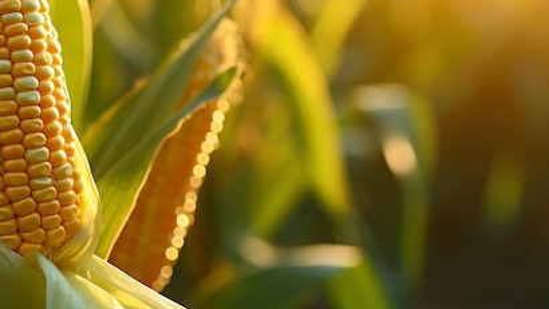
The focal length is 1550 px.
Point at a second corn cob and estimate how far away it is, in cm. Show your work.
Location: (177, 174)
Edge pixels: (137, 278), (233, 22)
Size in the image = √((233 − 137)² + (278 − 22)²) = 273 px
Physical size ≈ 12.8 cm
Depth = focal length × physical size / size in the image = 1550 × 12.8 / 273 = 72.7 cm
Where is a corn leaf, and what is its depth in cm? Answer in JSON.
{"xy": [305, 105], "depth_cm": 114.9}
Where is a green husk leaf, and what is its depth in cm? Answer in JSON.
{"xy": [70, 10], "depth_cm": 74.3}
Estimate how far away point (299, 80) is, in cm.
115.7
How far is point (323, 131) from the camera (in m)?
1.15
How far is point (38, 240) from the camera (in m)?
0.61
